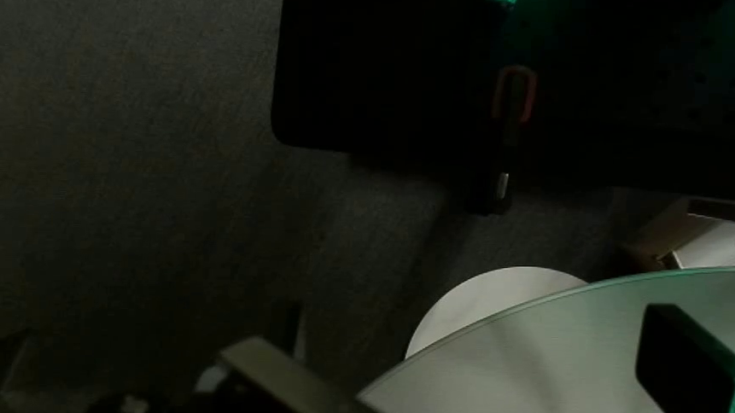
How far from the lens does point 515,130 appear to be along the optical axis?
0.481 meters

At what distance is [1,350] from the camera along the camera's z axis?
180.5cm

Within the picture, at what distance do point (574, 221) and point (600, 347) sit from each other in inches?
45.36

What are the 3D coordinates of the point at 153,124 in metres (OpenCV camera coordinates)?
(-0.586, -0.224, 1.714)

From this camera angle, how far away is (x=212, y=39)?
1.678 m

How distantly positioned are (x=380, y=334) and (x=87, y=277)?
854 mm

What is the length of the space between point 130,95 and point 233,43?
32.3 cm

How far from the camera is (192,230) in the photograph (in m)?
1.722

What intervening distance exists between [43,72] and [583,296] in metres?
1.700

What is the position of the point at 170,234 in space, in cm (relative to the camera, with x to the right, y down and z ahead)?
(-54.9, 7.8, 173.0)

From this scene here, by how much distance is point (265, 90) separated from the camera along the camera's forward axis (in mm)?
1672

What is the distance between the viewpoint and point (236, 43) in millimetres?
1671

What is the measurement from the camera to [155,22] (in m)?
1.692

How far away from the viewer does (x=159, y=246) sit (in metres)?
1.737

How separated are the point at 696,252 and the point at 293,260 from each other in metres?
0.963

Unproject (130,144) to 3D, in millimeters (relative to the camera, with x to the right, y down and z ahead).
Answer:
(-655, -170, 1726)

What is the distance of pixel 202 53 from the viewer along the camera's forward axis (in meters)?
1.684

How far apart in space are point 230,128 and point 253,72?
0.162 m
